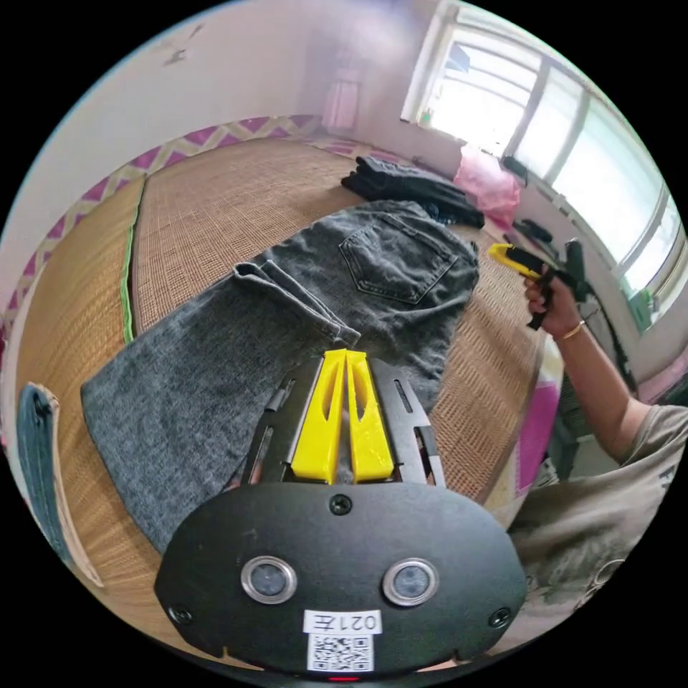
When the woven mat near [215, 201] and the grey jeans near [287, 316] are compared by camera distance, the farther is the woven mat.
